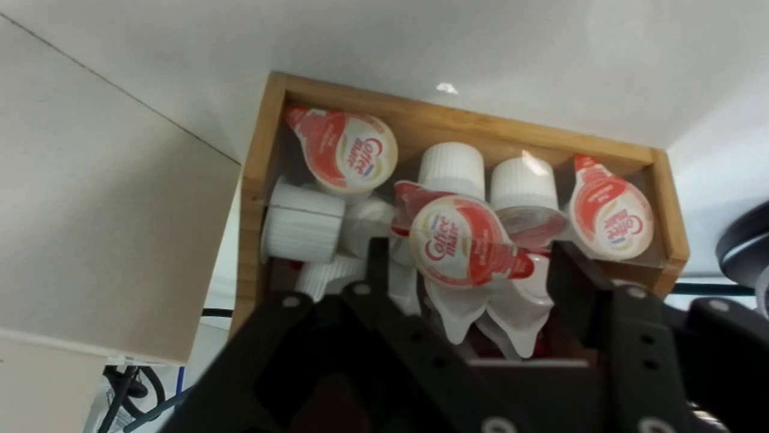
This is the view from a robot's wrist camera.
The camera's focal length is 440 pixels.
[request] How broad is the small white cup located at 305,212 (millimeters)? No need to be exact. Digits only.
[reply] 29
[request] Compute the norm of the vector from the wooden organizer located at 425,124 to the small white cup located at 305,212. In millimeters, please. No need to be exact. Digits only.
[reply] 59
[request] Depth of the small white cup located at 305,212 from the viewer (millimeters)? No need to be exact. Digits only.
[reply] 170
[request] At what distance from the camera does the wooden organizer located at 425,124 appear (millimeters)? No need to be exact. Digits only.
[reply] 176
